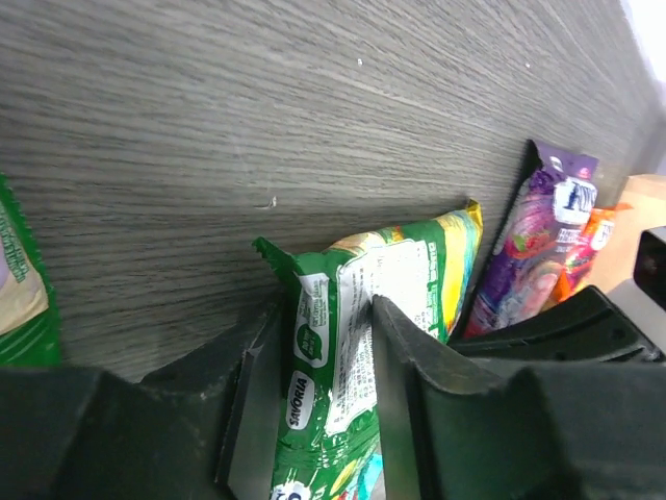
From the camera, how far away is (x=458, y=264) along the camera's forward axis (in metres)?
0.19

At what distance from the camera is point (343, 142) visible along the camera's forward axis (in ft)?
0.47

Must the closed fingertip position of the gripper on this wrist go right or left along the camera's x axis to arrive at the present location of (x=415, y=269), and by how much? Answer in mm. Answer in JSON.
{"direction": "right", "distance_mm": 35}

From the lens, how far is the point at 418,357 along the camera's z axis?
0.281ft

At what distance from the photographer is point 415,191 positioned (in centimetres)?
18.8

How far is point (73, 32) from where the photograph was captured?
0.257 ft

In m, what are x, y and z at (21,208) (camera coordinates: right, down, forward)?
(-0.064, -0.009, 0.083)

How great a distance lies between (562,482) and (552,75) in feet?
0.88

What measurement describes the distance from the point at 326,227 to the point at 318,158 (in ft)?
0.09

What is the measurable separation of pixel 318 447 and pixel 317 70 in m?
0.12

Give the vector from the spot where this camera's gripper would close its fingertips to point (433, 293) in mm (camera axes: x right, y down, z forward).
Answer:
(46, 1, 29)

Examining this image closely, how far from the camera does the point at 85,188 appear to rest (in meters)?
0.09

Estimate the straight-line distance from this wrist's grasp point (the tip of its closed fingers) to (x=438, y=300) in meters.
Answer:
0.06

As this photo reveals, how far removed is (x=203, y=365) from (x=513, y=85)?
21.2 centimetres

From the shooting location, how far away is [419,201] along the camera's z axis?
194 millimetres

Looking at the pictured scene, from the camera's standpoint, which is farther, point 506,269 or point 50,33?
point 506,269

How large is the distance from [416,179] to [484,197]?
0.08 m

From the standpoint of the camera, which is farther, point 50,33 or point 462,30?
point 462,30

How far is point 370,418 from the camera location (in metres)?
0.16

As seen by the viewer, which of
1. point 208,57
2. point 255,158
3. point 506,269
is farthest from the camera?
point 506,269

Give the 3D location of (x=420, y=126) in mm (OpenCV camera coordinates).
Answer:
(37, -52, 170)

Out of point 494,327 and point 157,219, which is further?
point 494,327

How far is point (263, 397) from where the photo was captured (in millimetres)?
111

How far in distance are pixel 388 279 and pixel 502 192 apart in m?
0.15

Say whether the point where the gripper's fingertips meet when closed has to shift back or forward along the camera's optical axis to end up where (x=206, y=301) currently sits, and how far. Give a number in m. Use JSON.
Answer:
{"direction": "back", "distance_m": 0.022}

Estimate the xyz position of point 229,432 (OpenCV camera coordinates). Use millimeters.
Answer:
(-19, 33, 75)

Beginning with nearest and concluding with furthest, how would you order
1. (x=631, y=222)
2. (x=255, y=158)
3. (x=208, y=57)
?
(x=208, y=57), (x=255, y=158), (x=631, y=222)
